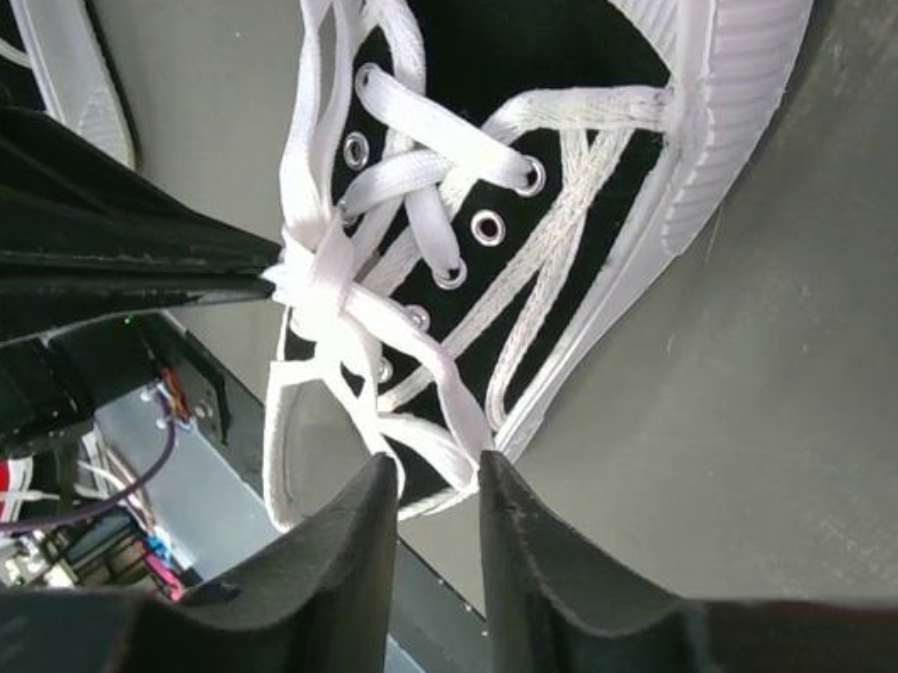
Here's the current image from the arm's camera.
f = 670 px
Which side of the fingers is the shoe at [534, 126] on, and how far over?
20 millimetres right.
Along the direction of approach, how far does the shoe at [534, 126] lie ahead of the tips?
~45 millimetres.
